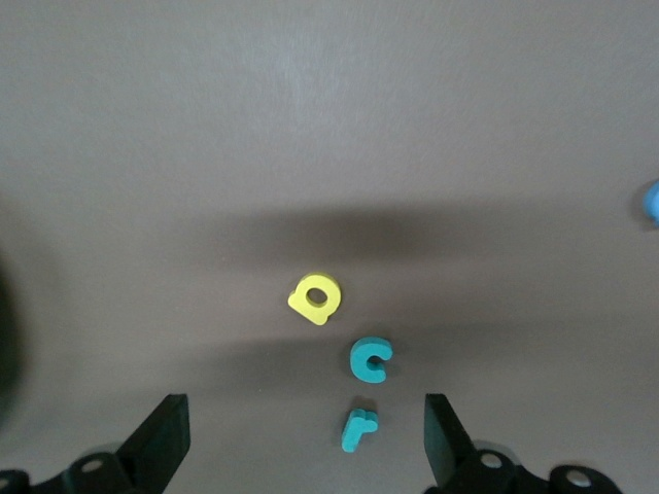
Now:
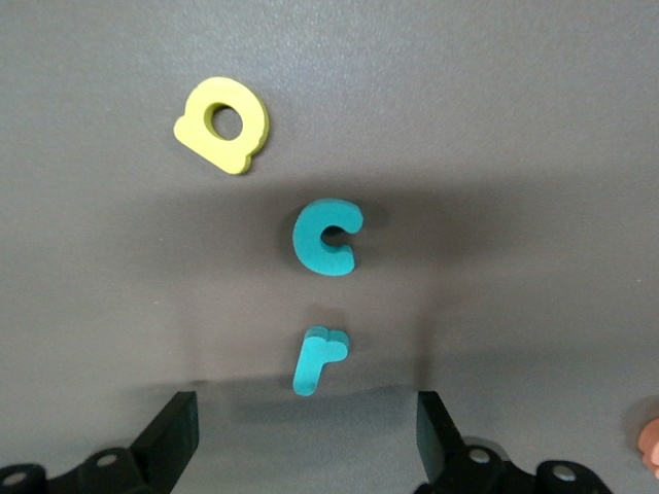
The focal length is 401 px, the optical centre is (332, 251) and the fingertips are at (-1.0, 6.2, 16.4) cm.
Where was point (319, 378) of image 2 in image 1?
[359, 441]
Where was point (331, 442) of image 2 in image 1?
[363, 481]
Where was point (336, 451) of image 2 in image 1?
[366, 487]
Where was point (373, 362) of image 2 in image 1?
[395, 432]
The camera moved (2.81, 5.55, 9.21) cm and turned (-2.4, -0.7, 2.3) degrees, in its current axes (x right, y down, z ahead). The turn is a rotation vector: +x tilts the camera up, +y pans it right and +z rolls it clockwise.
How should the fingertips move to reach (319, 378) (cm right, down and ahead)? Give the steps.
Match in image 1: (359, 441)
Lens distortion: small
With the camera's turn undone = (359, 441) rotated by (2.4, 0.7, -2.3) degrees = (371, 420)
Shift in x = 371 - 319 = 52 px
Pixels from centre = 371 - 332 = 39 px
Depth = (focal length * move right - pixels from centre * move ahead) / shift = (401 * 2.81 - 39 * 9.21) / 52 = (1126.81 - 359.19) / 52 = 767.62 / 52 = 14.8 cm
Right of the camera = (x - centre x) * depth / focal length = (319 - 332) * 14.8 / 401 = -0.5 cm
Down from the camera = (y - centre y) * depth / focal length = (378 - 251) * 14.8 / 401 = 4.7 cm
Offset = (right, down, depth) - fingertips = (-0.5, 4.7, 14.8) - (-1.0, 6.2, 16.4) = (0.5, -1.5, -1.6) cm
Is that point where the fingertips would close? maybe
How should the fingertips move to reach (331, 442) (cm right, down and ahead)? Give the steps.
Match in image 1: (363, 481)
Lens distortion: small
With the camera's turn undone = (363, 481) rotated by (2.4, 0.7, -2.3) degrees = (376, 458)
Shift in x = 376 - 331 = 45 px
Pixels from centre = 376 - 332 = 44 px
Depth = (focal length * move right - pixels from centre * move ahead) / shift = (401 * 2.81 - 44 * 9.21) / 45 = (1126.81 - 405.24) / 45 = 721.57 / 45 = 16.0 cm
Right of the camera = (x - centre x) * depth / focal length = (331 - 332) * 16.0 / 401 = 0.0 cm
Down from the camera = (y - centre y) * depth / focal length = (442 - 251) * 16.0 / 401 = 7.6 cm
Offset = (right, down, depth) - fingertips = (0.0, 7.6, 16.0) - (-1.0, 6.2, 16.4) = (1.0, 1.4, -0.4) cm
Is that point where the fingertips would close? maybe
